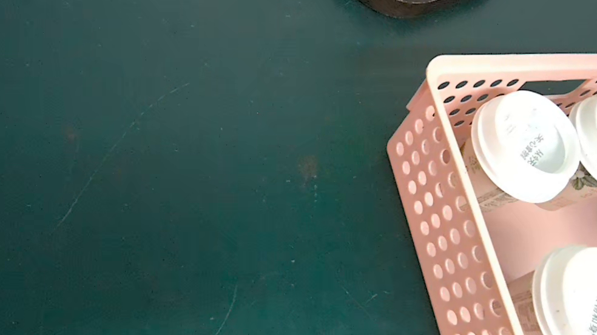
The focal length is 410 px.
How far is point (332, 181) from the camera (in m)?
0.303
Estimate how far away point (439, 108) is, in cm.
24.4
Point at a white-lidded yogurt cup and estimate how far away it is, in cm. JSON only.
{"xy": [584, 306], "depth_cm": 23.4}
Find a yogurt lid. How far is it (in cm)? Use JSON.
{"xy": [523, 132], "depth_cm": 26.3}
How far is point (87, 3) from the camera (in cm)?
29.7
